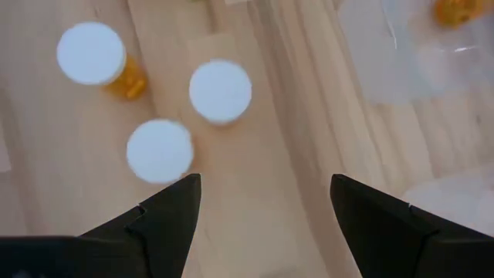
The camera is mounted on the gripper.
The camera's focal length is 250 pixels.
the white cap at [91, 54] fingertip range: 6.3 inches
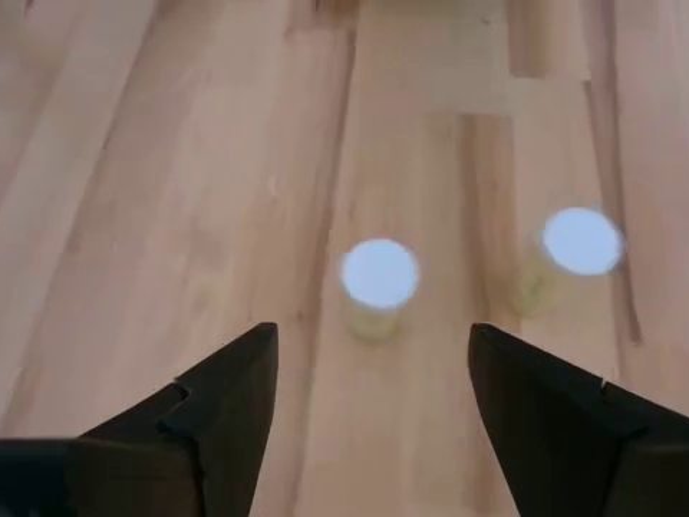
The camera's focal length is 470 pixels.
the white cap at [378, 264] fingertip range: 2.2 inches
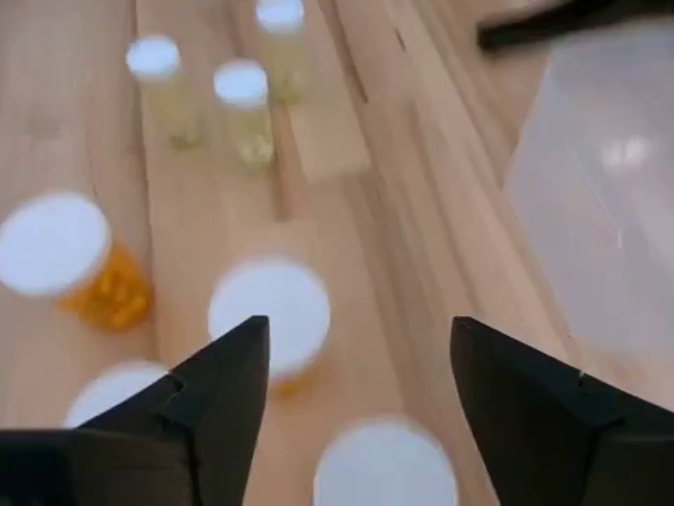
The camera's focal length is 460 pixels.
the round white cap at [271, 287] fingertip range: 2.7 inches
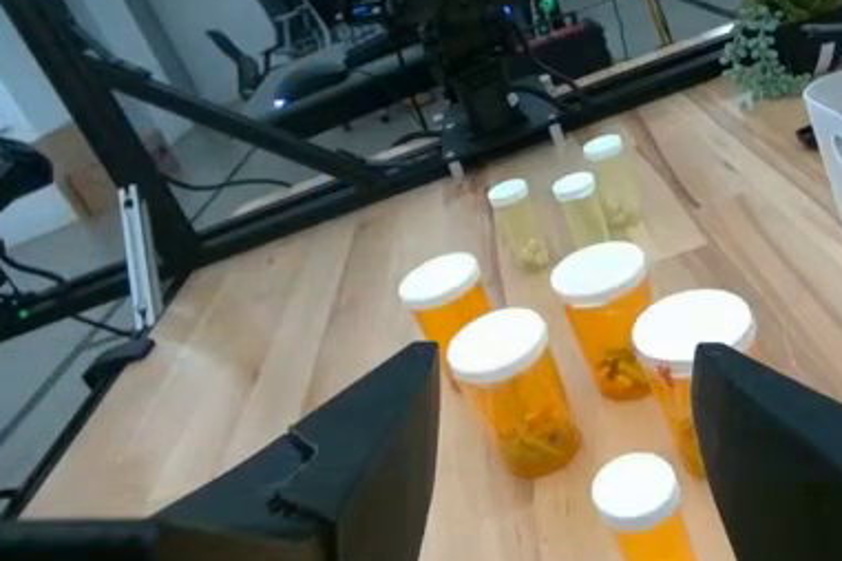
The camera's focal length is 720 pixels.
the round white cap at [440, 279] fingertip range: 11.0 inches
